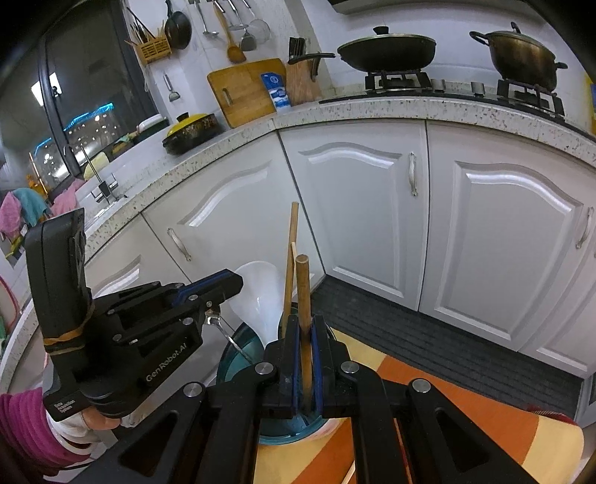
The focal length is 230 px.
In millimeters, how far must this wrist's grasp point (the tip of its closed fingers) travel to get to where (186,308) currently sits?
77

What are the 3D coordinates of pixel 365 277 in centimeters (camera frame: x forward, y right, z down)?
(86.5, 25.6, 4.8)

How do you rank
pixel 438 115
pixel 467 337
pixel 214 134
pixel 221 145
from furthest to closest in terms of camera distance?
pixel 214 134
pixel 467 337
pixel 221 145
pixel 438 115

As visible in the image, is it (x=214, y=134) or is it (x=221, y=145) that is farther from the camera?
(x=214, y=134)

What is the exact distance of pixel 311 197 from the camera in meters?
0.761

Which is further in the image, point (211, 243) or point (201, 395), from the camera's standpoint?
point (211, 243)

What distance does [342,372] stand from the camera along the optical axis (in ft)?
0.254

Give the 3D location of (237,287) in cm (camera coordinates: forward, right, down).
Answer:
(18.4, -5.1, 1.9)

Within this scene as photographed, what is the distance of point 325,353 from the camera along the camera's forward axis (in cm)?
8.9

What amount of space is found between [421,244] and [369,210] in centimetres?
17.7

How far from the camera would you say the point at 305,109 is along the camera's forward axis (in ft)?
1.626

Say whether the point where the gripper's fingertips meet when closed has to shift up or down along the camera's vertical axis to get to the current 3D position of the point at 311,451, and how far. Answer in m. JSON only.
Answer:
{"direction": "down", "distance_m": 0.187}

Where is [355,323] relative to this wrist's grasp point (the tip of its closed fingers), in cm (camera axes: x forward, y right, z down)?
(75.3, 22.0, 19.8)

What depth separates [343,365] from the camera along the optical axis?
0.081 metres

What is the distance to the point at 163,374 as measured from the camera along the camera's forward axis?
0.093 metres

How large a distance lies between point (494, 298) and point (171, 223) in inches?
35.29

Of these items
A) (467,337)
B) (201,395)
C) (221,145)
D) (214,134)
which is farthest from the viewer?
(214,134)

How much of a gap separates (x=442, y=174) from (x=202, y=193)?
0.577m

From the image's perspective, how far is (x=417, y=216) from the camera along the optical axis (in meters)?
0.523

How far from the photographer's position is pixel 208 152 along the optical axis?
48.7 cm

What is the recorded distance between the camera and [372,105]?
0.376m

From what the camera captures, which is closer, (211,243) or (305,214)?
(211,243)

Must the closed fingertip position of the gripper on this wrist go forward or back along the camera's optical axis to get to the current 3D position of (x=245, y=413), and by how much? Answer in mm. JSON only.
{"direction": "back", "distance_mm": 74}

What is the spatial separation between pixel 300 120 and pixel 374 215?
33.8cm

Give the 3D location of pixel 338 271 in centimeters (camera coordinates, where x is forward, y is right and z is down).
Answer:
(96.0, 16.2, 2.8)

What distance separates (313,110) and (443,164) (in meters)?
0.332
